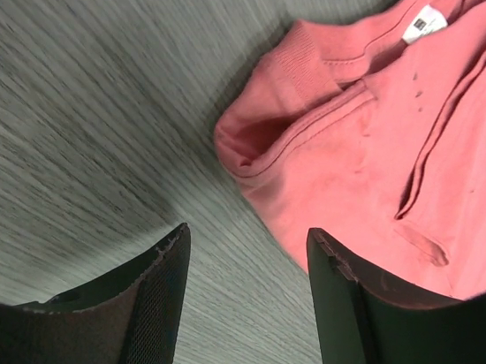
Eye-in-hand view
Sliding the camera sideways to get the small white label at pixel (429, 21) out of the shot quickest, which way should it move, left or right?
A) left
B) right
A

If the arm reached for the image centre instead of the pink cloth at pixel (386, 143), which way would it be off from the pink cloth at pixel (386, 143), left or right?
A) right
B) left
B

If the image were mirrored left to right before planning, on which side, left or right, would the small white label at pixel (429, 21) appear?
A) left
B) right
A

